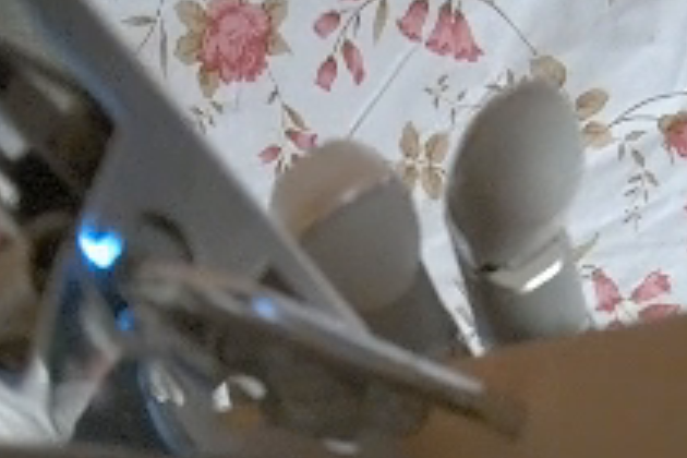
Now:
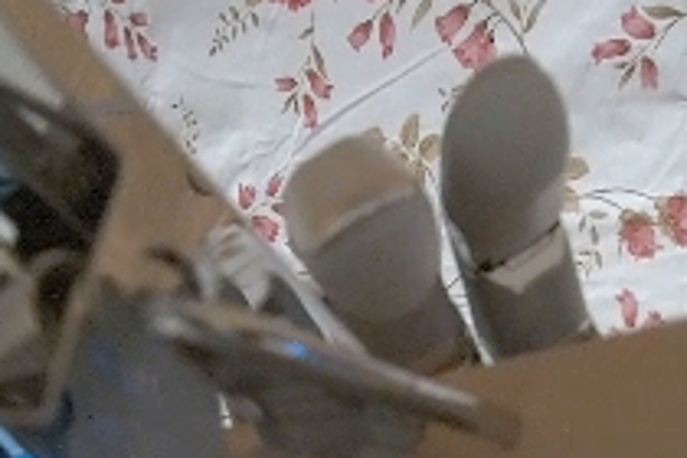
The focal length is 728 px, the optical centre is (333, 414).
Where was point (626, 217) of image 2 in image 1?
[665, 124]
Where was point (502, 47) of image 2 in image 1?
[474, 20]
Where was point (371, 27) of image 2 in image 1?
[334, 61]
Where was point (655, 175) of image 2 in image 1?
[681, 69]
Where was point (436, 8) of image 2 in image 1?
[393, 12]
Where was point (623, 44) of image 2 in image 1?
out of view
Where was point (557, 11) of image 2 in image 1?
out of view
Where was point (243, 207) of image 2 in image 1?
hidden
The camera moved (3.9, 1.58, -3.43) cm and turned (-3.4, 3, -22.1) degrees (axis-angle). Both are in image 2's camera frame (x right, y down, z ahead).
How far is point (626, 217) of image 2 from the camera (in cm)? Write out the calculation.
Same point in image 1: (665, 124)
Lens distortion: small, but non-square pixels can throw off triangulation
Estimated depth ~ 50.4 cm
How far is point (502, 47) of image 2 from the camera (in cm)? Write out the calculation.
Same point in image 1: (474, 20)
Lens distortion: small, but non-square pixels can throw off triangulation
Estimated depth ~ 50.6 cm
